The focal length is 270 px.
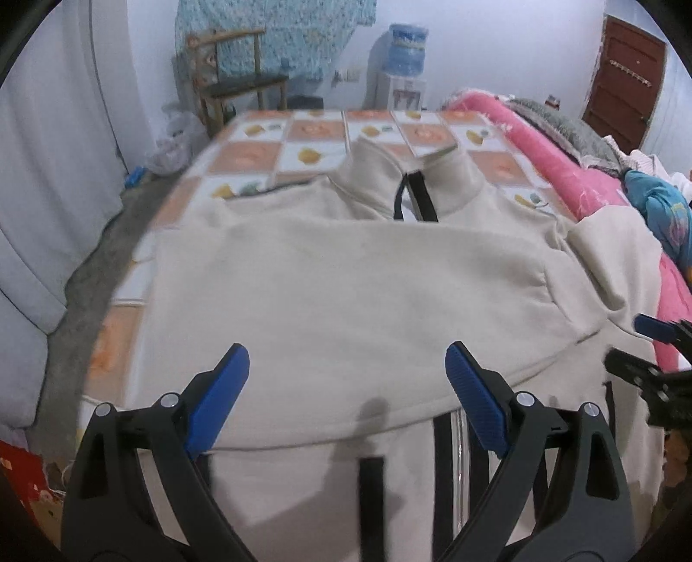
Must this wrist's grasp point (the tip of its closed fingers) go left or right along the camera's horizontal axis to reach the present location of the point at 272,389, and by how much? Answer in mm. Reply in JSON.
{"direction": "left", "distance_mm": 44}

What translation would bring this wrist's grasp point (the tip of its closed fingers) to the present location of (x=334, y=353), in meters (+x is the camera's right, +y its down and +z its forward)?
(-0.008, 0.013, 0.028)

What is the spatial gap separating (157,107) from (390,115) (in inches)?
60.18

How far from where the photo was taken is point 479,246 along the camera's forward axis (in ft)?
0.70

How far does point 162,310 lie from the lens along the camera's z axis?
0.17 meters

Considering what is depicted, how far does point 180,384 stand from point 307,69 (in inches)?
74.79

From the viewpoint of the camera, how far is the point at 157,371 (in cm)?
13.9

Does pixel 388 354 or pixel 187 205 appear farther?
pixel 187 205

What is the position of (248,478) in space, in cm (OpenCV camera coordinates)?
(-5.9, 12.2, 11.7)

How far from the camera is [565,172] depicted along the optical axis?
1.111ft

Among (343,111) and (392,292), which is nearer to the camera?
(392,292)

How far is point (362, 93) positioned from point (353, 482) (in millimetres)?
2059

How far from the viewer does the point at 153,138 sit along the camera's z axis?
1079 mm

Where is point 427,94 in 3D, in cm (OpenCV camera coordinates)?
(56.5, -128.7, 151.3)

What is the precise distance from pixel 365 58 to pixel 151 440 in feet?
6.71

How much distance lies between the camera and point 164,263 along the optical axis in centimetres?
19.1

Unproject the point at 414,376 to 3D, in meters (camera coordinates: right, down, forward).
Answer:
(0.040, 0.062, 0.152)

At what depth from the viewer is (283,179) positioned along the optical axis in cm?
30.2

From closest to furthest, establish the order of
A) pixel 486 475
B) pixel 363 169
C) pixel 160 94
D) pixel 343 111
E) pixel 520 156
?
1. pixel 486 475
2. pixel 363 169
3. pixel 520 156
4. pixel 343 111
5. pixel 160 94

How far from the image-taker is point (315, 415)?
13.4cm

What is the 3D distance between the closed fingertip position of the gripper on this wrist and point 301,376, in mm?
41

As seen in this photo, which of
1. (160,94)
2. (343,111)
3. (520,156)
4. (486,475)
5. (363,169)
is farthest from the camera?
(160,94)

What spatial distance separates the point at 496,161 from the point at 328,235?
347 millimetres

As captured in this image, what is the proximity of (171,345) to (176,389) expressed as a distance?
3.2 centimetres

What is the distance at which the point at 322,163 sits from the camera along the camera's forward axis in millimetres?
329

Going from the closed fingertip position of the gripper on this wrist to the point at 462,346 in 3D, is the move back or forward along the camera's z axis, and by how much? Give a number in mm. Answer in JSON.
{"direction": "back", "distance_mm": 29}

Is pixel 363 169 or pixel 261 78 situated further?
pixel 261 78
